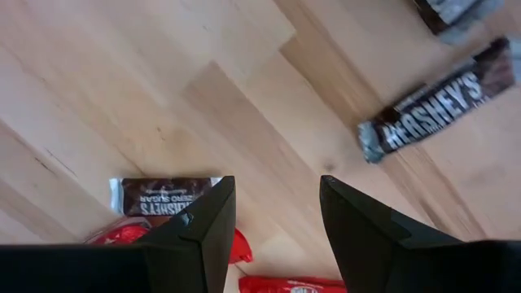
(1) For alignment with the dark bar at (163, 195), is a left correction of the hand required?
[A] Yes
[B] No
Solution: A
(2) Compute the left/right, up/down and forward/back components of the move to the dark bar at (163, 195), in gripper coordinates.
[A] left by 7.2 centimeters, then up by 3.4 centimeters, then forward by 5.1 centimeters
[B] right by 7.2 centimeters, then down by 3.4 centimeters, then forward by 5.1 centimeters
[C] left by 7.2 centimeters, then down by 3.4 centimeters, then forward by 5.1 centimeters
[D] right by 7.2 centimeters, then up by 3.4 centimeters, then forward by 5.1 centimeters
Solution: C
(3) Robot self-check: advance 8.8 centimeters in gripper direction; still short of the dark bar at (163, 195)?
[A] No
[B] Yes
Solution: A
